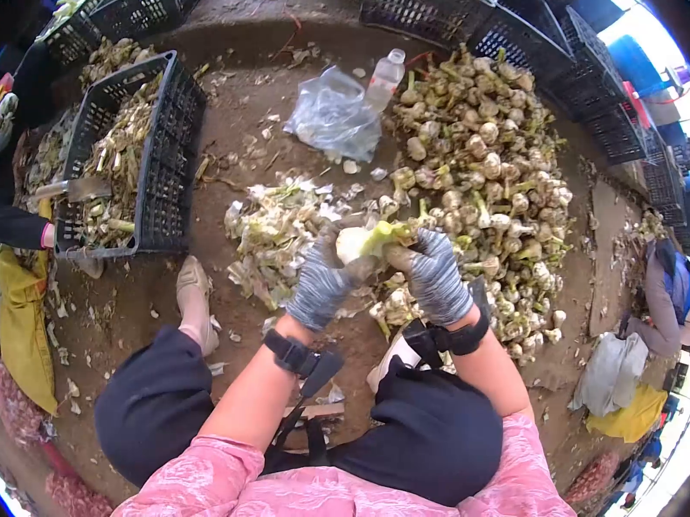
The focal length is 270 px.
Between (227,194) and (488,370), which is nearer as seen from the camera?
(488,370)

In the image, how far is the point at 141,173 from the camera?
13.31 inches

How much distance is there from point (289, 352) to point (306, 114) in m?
0.53

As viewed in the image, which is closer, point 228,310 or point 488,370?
point 488,370

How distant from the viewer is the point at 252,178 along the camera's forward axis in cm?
58.0

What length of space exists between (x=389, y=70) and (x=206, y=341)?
70.1 cm

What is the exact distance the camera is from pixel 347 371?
1.978 ft

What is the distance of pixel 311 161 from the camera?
602 mm

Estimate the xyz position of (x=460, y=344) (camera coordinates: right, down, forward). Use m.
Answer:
(0.135, 0.098, 0.276)

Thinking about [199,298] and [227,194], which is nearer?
[199,298]

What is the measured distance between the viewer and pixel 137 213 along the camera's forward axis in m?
0.34

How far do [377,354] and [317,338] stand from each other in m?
0.15

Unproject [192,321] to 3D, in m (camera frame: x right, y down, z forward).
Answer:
(-0.309, 0.124, 0.463)

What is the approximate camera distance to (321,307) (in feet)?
0.94

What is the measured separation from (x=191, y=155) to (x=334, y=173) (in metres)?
0.36

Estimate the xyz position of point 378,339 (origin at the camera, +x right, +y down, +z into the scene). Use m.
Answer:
(0.082, 0.194, 0.619)

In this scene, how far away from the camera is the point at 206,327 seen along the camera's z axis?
501 mm

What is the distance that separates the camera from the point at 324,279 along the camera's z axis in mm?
288

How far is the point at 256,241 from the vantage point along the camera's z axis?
0.54m

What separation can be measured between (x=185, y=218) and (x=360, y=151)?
443 millimetres

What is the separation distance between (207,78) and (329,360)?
0.78 m
